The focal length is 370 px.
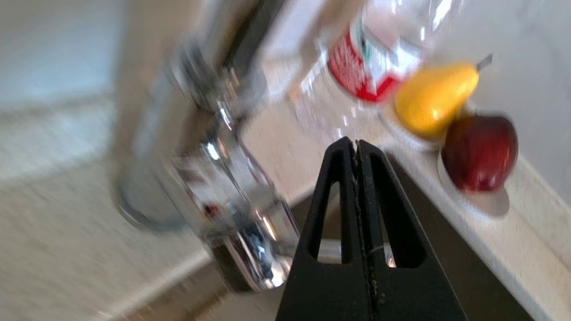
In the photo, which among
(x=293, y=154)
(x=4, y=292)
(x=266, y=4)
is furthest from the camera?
(x=293, y=154)

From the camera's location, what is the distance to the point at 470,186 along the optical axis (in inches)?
14.96

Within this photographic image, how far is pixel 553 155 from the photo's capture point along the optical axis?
413mm

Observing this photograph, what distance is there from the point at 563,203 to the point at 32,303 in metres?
0.519

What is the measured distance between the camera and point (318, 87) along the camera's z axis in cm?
32.0

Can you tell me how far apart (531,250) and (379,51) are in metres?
0.311

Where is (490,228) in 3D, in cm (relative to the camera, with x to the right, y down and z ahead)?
(22.7, 7.5, 39.2)

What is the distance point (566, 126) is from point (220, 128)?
16.17 inches

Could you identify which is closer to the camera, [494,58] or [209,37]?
[209,37]

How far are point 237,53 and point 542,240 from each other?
1.452 ft

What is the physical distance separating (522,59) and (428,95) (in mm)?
121

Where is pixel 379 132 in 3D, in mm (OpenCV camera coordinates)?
(103, -30, 399)

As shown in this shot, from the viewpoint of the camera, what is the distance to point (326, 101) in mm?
316

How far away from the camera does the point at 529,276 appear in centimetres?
37.5

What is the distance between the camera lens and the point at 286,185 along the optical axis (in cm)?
29.8

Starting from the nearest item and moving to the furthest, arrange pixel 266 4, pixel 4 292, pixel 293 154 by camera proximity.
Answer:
pixel 266 4 → pixel 4 292 → pixel 293 154

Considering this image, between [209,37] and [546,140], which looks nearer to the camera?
[209,37]

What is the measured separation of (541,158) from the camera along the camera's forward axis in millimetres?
424

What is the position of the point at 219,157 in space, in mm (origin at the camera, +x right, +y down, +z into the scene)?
(-31, -1, 185)

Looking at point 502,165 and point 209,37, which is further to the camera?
point 502,165

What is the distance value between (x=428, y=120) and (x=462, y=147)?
0.152 feet

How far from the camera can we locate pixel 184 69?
0.542 ft

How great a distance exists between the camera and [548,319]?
0.355 m
